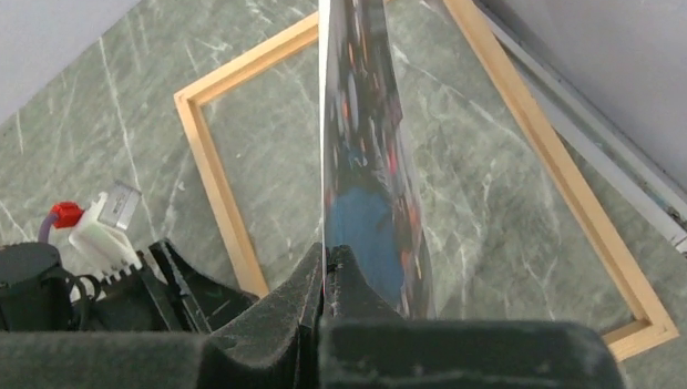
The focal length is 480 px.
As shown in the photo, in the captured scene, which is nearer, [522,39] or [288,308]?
[288,308]

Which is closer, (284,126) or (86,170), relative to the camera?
(284,126)

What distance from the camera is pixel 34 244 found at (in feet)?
1.062

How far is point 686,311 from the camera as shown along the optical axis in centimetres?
39.7

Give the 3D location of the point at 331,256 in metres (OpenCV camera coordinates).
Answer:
(-0.003, 0.016, 0.127)

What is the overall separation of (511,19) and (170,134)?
403mm

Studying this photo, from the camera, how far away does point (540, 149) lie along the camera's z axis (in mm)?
456

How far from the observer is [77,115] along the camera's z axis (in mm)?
615

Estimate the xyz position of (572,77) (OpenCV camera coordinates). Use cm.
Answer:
(22.7, -11.6, 47.0)

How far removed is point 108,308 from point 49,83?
0.414 meters

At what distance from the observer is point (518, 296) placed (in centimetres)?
43.4

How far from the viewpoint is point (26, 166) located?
619mm

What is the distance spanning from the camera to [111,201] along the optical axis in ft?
1.290

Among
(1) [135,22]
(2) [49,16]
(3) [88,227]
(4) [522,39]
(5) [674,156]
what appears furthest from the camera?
(1) [135,22]

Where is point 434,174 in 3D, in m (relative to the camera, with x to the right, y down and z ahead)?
(0.091, -0.020, 0.478)

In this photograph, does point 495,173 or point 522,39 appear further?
point 522,39

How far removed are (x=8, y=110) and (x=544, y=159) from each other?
668 mm

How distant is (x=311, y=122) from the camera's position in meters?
0.526

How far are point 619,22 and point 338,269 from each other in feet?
1.139

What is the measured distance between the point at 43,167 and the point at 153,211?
7.07 inches

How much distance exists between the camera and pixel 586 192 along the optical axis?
430 millimetres

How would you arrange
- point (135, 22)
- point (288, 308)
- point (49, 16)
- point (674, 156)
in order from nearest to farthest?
point (288, 308)
point (674, 156)
point (49, 16)
point (135, 22)

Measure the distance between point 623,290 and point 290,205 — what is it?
1.061 feet
